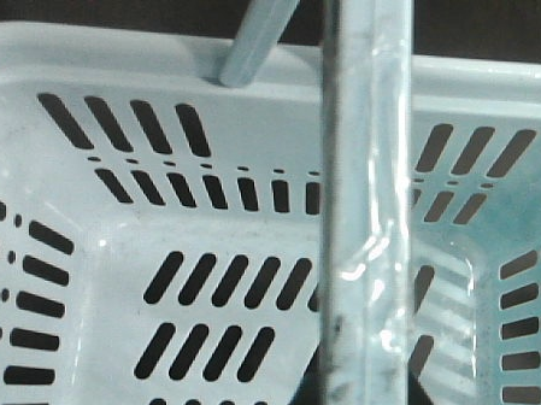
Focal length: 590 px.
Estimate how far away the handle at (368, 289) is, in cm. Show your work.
Physical size ≈ 1.3 cm
Edges: (321, 289), (410, 289)
Apparent size = 410 - 321 = 89 px
Distance from the camera = focal length × physical size / apparent size = 590 × 1.3 / 89 = 8.6 cm
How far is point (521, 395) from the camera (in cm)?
29.9
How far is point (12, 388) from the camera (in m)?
0.271
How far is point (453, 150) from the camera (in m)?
0.244
